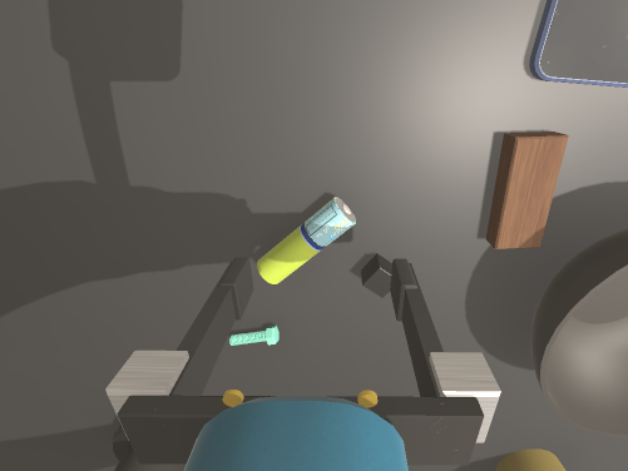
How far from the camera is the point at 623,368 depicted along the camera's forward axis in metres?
0.21

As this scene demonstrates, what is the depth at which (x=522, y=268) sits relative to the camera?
207 millimetres

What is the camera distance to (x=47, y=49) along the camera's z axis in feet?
0.56

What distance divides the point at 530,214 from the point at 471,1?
0.401 ft

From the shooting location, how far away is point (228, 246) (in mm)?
221

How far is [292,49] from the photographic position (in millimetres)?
158

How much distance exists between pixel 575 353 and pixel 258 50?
306mm

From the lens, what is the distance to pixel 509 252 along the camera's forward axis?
0.20 metres

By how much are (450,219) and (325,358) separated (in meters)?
0.16

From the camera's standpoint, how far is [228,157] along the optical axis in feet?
0.62

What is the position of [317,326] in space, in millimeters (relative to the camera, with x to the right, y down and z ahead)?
(5, 72, 249)

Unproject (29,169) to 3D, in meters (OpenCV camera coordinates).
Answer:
(-0.176, -0.042, 0.207)

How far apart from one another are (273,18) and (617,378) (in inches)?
13.30

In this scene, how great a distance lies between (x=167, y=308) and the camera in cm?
25.3

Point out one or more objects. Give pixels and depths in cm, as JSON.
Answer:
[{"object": "bolt", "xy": [256, 336], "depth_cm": 24.8}, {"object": "cube", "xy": [377, 276], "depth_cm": 19.9}, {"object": "battery", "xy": [306, 241], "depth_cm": 18.9}, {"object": "block", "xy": [524, 188], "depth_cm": 16.4}]
